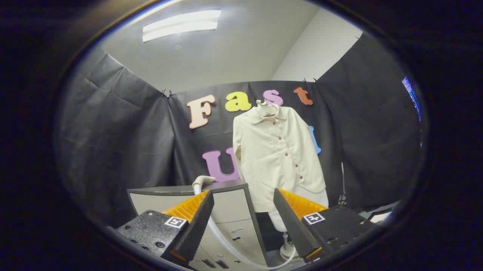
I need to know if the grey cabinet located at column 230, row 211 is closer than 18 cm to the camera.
No.
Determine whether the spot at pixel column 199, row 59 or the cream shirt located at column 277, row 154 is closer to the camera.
The cream shirt located at column 277, row 154.
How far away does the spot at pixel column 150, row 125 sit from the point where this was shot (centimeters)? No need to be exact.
72 cm.
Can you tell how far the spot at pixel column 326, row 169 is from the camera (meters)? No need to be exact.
0.95 m.
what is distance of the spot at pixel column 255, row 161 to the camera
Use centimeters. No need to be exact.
57 cm.
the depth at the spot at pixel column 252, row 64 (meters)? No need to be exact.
2.14 m.
